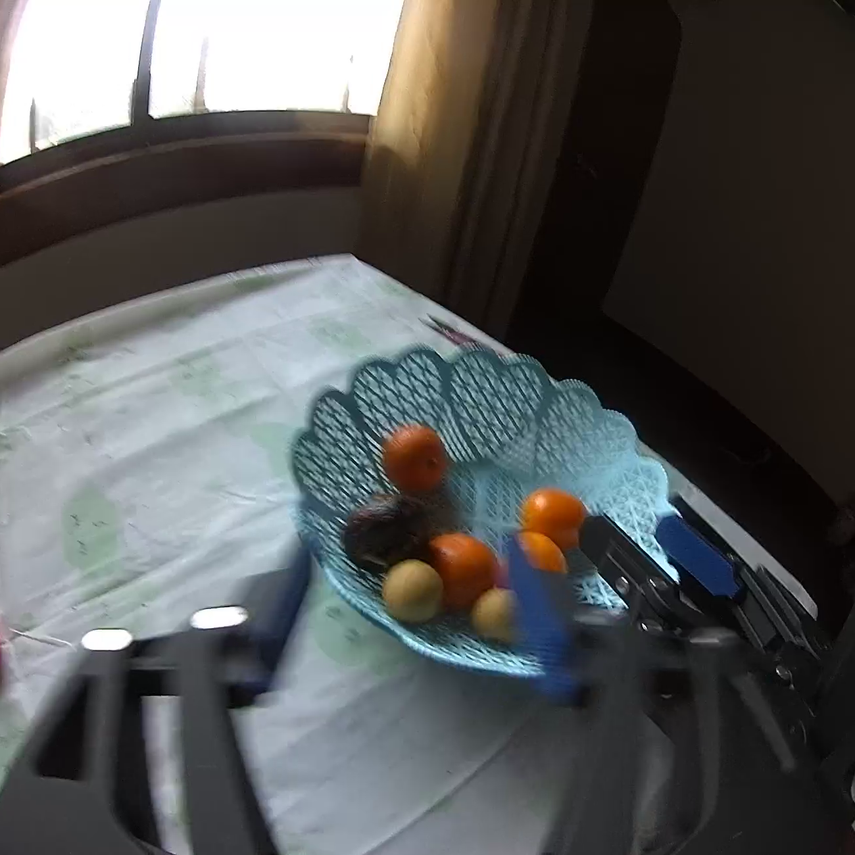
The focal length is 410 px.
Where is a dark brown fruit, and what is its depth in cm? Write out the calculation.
Position in the image: (386, 533)
Edge pixels: (383, 572), (388, 494)
Size in the image = √((388 − 383)² + (572 − 494)²) = 78 px
Physical size ≈ 3.4 cm
Distance = focal length × physical size / size in the image = 410 × 3.4 / 78 = 17.9 cm
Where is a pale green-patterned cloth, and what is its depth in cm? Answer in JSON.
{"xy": [101, 473], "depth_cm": 21.2}
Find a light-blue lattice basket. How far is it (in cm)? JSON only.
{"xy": [513, 429], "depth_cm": 27.7}
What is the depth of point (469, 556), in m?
0.179
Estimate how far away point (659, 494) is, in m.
0.206
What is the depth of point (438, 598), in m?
0.161
